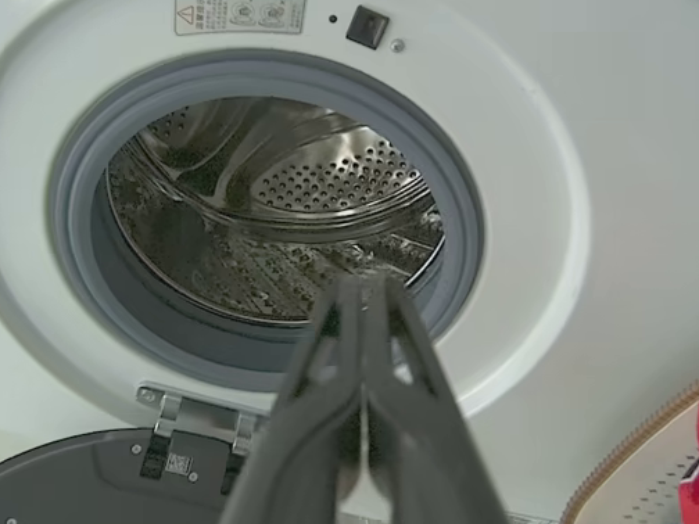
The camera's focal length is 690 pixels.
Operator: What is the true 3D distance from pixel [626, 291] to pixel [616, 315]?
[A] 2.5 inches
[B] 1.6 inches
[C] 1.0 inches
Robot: C
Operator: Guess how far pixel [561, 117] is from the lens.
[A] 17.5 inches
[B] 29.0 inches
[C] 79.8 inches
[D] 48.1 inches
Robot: A
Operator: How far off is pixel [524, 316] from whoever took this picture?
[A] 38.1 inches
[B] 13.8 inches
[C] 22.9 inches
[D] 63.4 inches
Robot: C
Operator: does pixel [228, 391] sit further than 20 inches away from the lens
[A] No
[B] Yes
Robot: B
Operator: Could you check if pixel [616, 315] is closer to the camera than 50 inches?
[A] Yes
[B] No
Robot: A
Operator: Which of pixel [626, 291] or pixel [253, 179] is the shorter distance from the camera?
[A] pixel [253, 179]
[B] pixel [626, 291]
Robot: B
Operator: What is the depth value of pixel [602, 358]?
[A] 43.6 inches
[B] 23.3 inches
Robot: B
